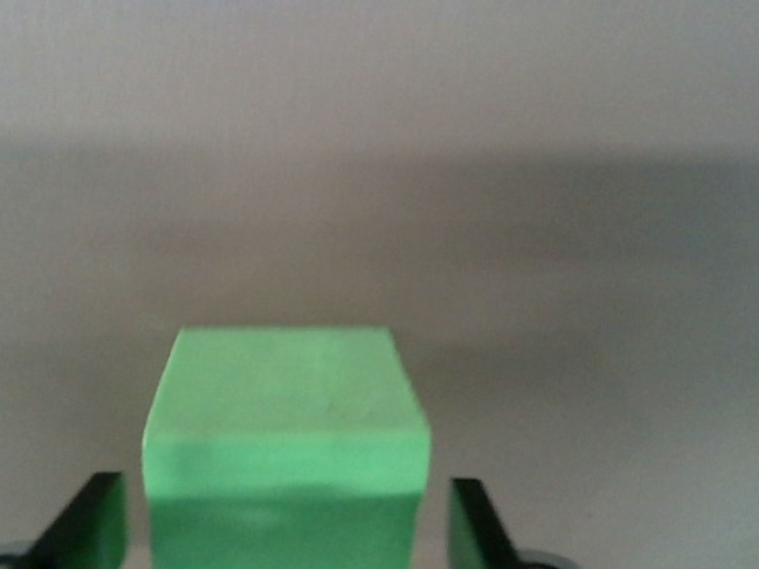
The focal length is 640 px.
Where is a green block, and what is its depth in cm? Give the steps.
Pixel: (286, 437)
Edges: (147, 496), (420, 496)
Size in pixels = 420 - 147 = 273 px
Real size ≈ 5.5 cm
Depth = focal length * real size / size in pixels = 640 * 5.5 / 273 = 12.9 cm
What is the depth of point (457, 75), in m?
0.162
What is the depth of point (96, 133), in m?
0.162
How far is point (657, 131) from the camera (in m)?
0.171
